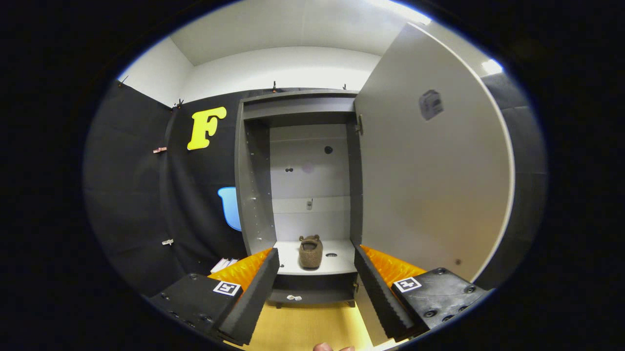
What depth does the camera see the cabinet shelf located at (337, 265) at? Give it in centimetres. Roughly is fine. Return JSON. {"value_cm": 46}
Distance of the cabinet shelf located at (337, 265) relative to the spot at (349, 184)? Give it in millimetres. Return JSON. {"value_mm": 392}
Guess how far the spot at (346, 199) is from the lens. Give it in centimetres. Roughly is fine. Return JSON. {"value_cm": 69}
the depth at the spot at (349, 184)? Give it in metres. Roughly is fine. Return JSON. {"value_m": 0.69}
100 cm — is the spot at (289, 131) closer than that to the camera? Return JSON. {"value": true}
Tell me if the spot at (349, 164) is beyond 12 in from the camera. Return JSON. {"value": true}
